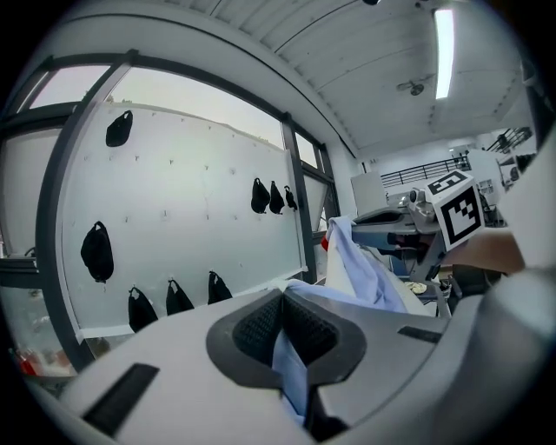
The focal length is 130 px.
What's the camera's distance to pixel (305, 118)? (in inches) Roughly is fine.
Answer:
58
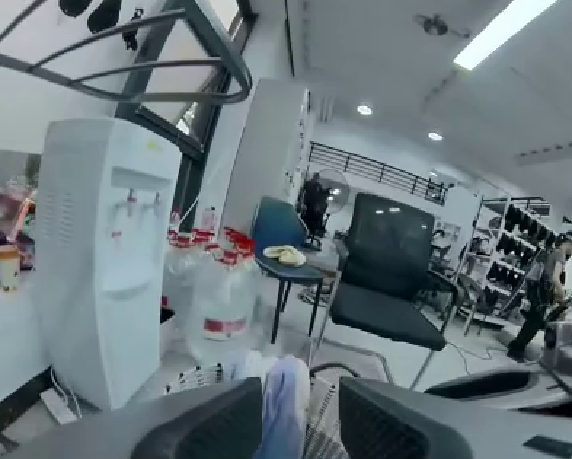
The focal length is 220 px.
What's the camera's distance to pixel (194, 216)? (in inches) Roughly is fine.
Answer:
73
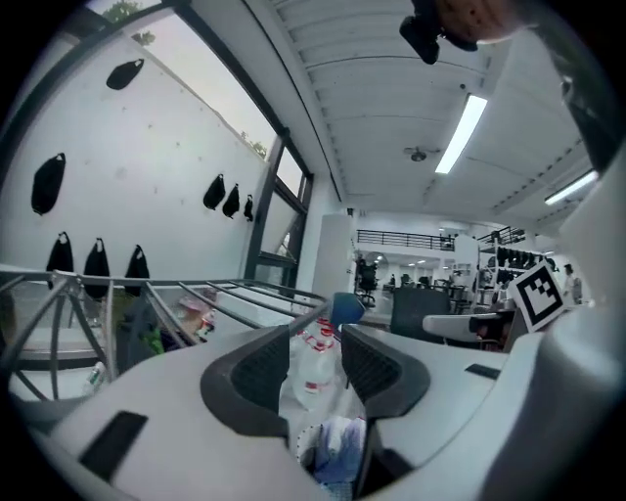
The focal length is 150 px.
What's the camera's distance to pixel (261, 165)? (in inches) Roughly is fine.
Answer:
51
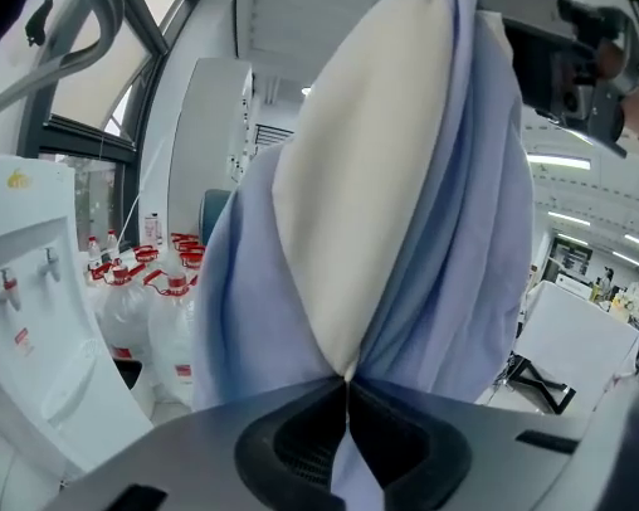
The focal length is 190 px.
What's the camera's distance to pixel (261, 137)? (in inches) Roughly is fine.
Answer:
244
